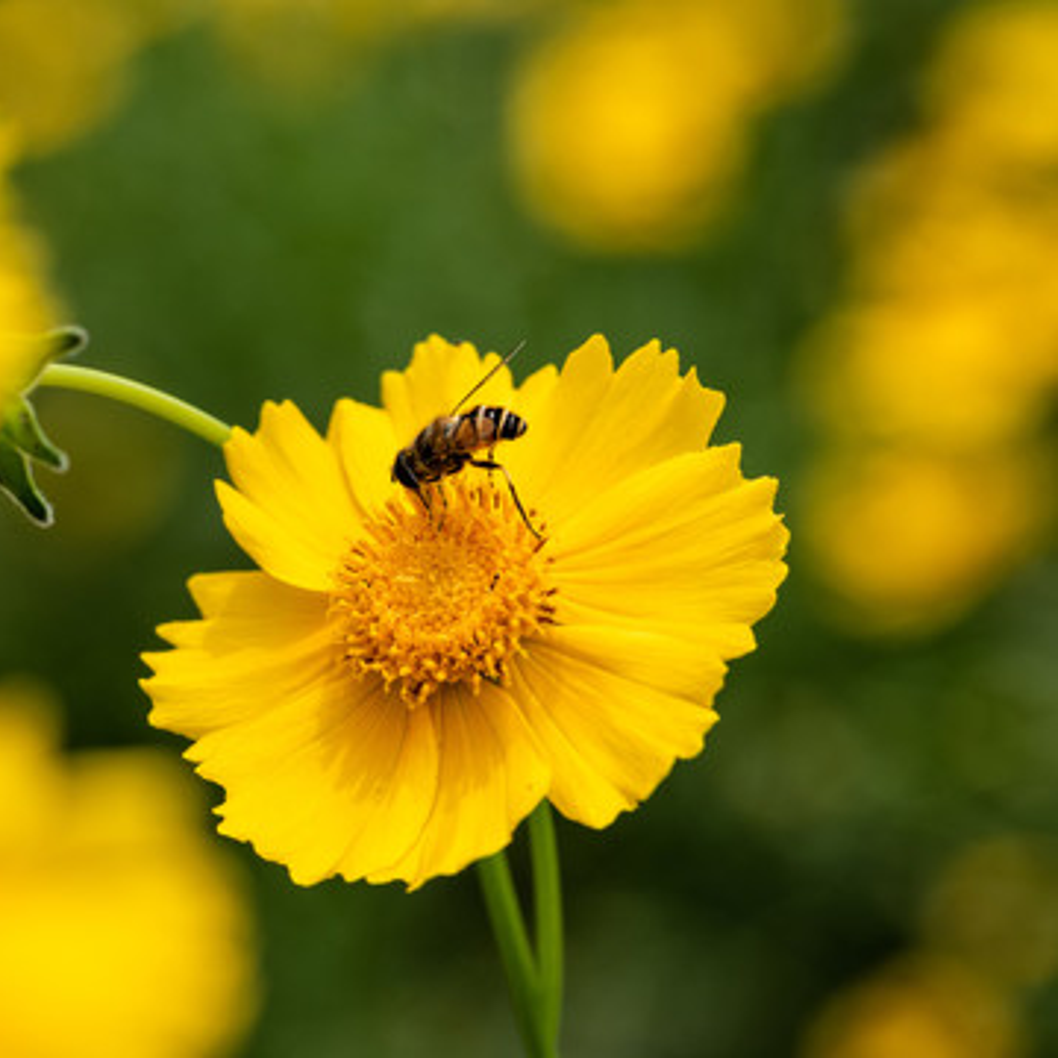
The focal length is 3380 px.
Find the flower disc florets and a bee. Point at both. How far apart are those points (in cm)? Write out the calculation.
Flower disc florets: pixel (442, 592), depth ≈ 27.1 cm
Bee: pixel (462, 445), depth ≈ 28.2 cm
Gap across the image ≈ 1.2 cm
Depth gap = 28.2 - 27.1 = 1.1 cm
Distance = √(gap across the image² + depth gap²) = √(1.2² + 1.1²) = 1.6 cm
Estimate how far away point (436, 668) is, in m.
0.26
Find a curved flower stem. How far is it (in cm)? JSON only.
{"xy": [139, 398], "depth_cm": 23.4}
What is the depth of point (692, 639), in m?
0.24
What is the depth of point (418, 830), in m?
0.24
